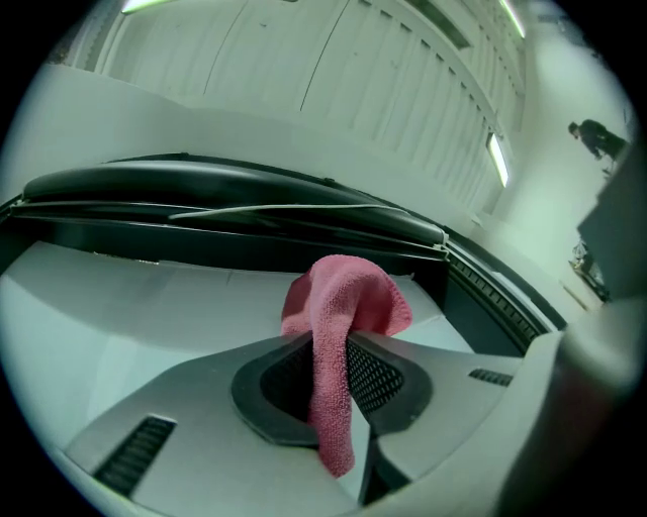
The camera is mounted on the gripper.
* **point (x=413, y=319) minus point (x=207, y=202) depth:** 3 inches
* **sensor-to-point (x=195, y=330) distance:** 4 inches
* **point (x=332, y=114) range from camera:** 36 inches
* **point (x=413, y=319) to point (x=233, y=185) dist:** 11 inches
* **point (x=330, y=134) range from camera:** 36 inches
* **point (x=397, y=138) distance from viewpoint:** 45 inches
* **estimated depth of point (x=233, y=185):** 5 inches
